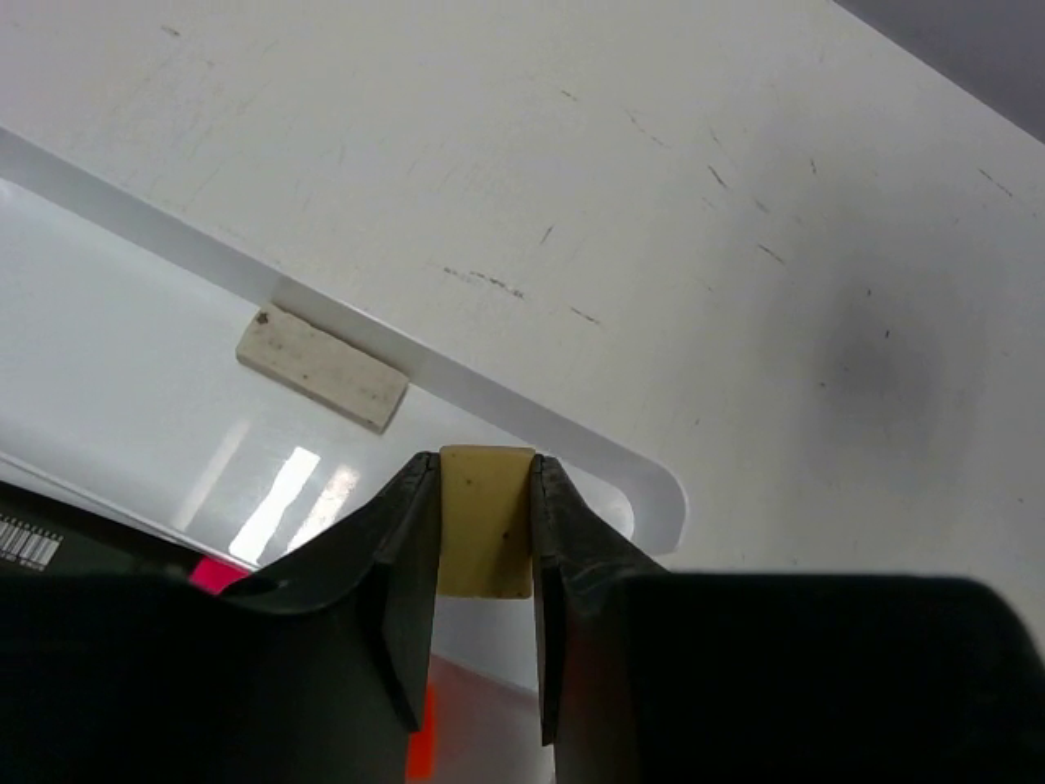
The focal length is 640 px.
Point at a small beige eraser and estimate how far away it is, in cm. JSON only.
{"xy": [487, 523], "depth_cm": 13.8}
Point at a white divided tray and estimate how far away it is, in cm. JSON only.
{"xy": [490, 396], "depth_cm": 21.6}
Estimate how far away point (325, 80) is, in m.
0.257
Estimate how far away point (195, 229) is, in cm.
19.0
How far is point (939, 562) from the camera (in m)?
0.274
